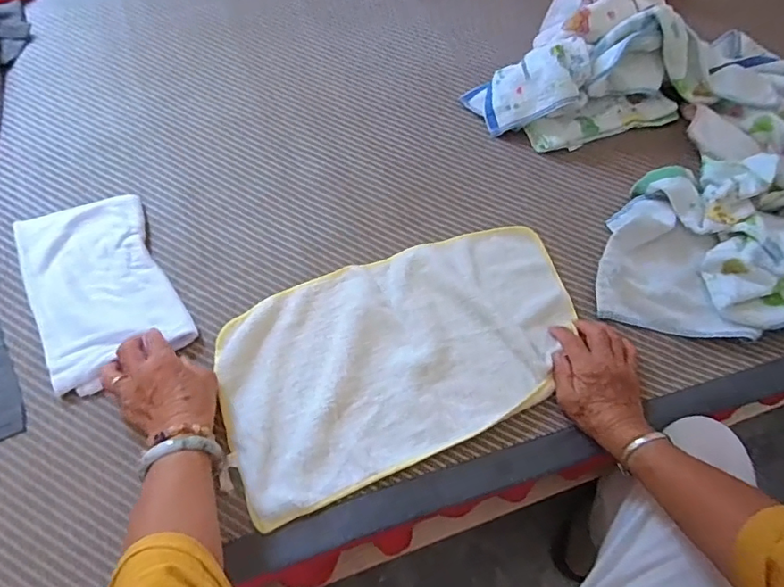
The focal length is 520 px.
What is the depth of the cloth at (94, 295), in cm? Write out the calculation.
Opposite edges: (45, 214), (96, 393)
True span ≈ 22.4 cm
Apparent span = √((96 - 45)² + (393 - 214)²) = 186 px
Depth = focal length × true span / apparent span = 520 × 22.4 / 186 = 62.6 cm
